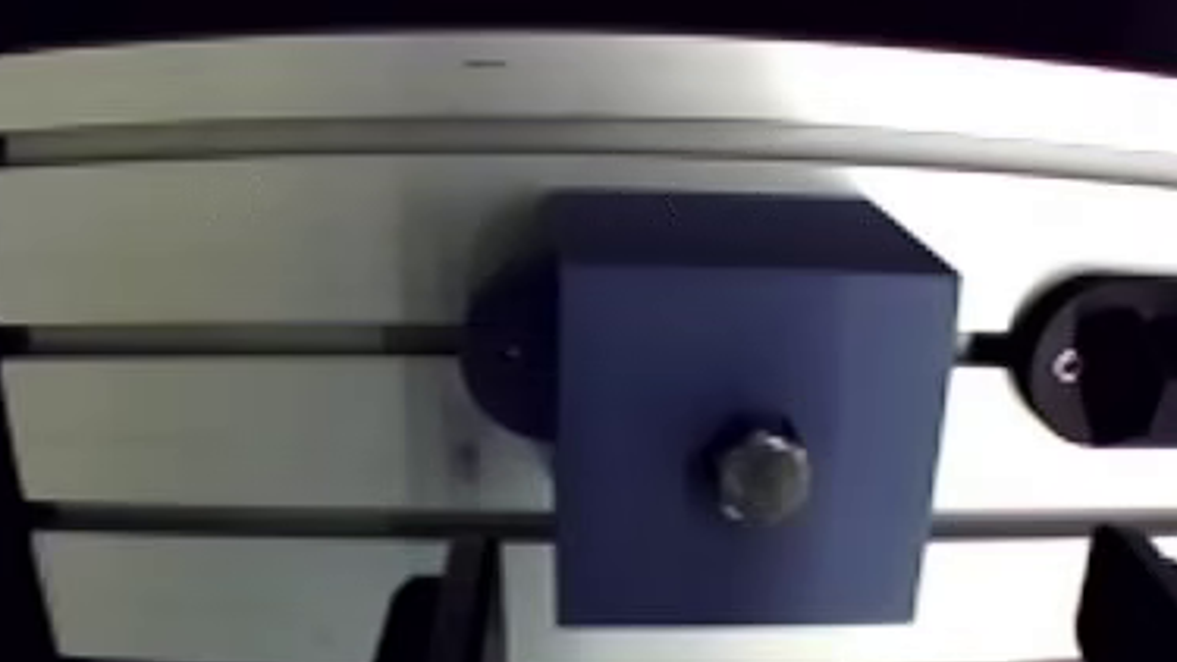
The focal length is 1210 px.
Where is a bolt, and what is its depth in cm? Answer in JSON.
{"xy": [761, 475], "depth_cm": 22.0}
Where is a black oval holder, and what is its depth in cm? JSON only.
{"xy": [1175, 365], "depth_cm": 26.2}
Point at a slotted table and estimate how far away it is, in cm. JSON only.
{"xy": [268, 265], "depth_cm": 28.1}
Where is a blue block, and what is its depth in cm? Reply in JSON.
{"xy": [745, 412], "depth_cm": 22.3}
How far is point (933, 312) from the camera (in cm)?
21.7
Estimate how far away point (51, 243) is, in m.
0.276
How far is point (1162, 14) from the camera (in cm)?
26.3
